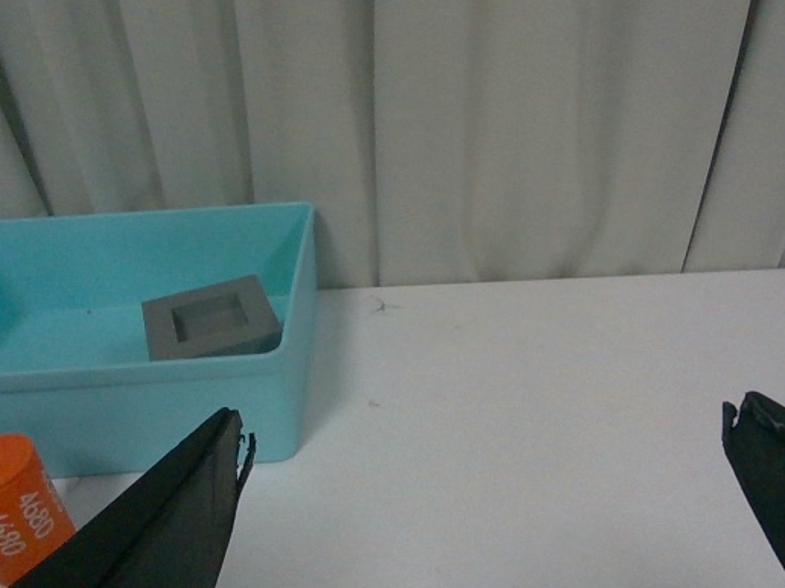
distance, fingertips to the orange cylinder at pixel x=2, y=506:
332mm
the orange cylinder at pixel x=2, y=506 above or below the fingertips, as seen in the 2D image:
below
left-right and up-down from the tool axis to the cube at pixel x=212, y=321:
162mm left and 189mm down
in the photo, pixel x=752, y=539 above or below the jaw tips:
below
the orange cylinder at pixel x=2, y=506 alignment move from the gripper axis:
228mm left and 197mm down
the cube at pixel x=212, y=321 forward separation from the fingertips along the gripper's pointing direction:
305mm
